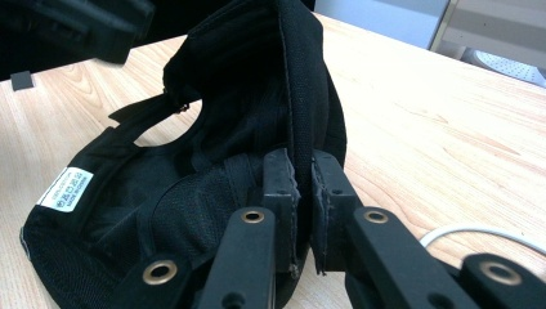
The z-distance from the camera to the spot at (122,243) is six inches.
The distance between the lens and the spot at (175,116) is twelve inches.
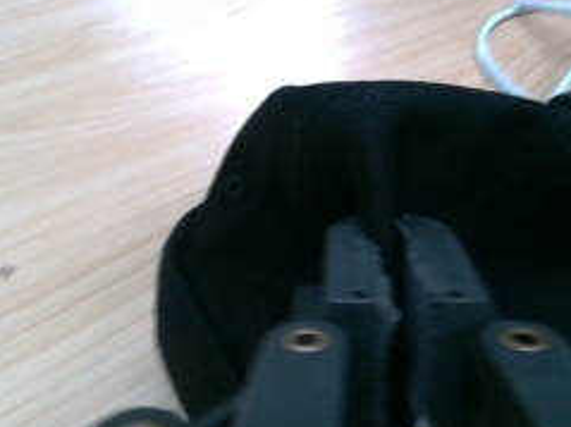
The z-distance from the camera to the spot at (96,385) is seven inches.
The distance between the lens and the spot at (149,161) is ten inches.
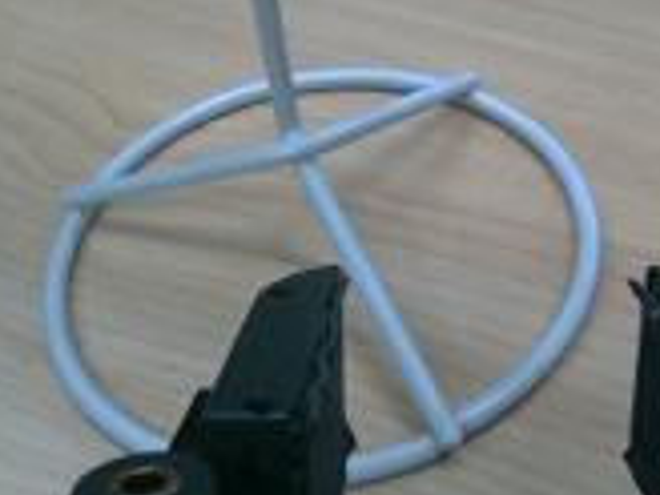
The z-distance from the camera to the spot at (122,223) is nine inches.
The distance between the lens and the spot at (154,488) is three inches.
